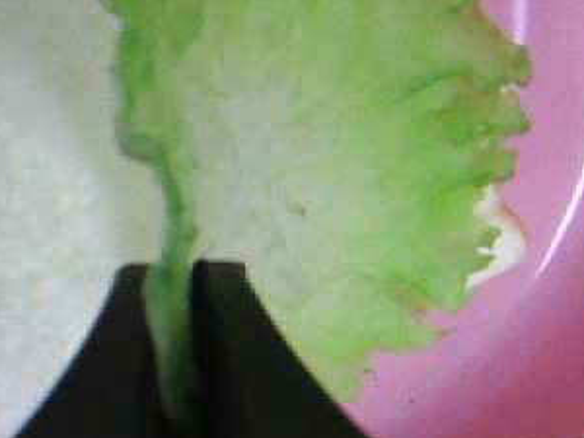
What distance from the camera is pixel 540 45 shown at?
0.633 feet

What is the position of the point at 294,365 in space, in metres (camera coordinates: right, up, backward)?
(0.000, -0.014, -0.095)

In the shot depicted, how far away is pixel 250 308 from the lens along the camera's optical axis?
105 mm

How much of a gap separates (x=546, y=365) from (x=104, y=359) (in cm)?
13.9

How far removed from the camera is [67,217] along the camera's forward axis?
153 millimetres

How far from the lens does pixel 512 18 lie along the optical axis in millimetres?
189

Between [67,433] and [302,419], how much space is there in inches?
0.78

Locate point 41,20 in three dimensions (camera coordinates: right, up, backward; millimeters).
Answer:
(-37, 29, -138)

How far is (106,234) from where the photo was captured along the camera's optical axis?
0.157 metres

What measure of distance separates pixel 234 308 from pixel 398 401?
0.395 ft

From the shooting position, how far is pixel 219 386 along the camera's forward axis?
0.092 m

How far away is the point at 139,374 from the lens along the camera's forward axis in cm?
9.1

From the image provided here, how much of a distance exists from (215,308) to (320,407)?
2.0 centimetres

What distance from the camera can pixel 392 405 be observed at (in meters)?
0.218

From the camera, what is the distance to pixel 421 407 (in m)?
0.219

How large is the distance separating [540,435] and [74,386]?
0.142 meters

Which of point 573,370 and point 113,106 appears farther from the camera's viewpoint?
point 573,370

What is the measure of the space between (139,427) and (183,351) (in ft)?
0.077

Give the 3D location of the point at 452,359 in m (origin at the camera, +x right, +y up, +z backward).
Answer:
(0.033, -0.029, -0.217)
